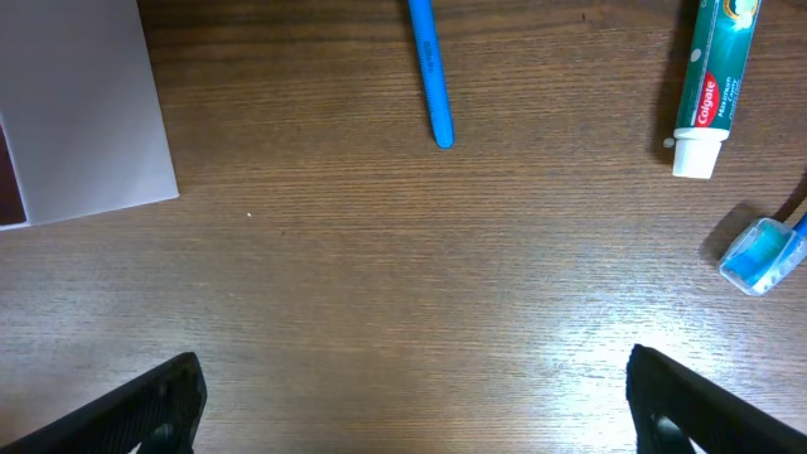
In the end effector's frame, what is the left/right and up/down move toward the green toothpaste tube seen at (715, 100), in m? Go 0.145 meters to the right and 0.046 meters up.
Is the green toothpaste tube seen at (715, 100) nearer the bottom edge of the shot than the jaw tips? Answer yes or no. No.
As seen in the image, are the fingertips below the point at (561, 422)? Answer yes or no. No.
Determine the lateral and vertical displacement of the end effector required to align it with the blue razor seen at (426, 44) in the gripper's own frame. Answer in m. In the gripper frame, pointing the fingers straight at the blue razor seen at (426, 44) calls for a shift of 0.012 meters to the right and 0.069 meters up.
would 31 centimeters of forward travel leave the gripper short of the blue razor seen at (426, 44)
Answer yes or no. no
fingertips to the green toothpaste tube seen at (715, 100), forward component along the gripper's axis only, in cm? Around 12.4 centimeters to go.
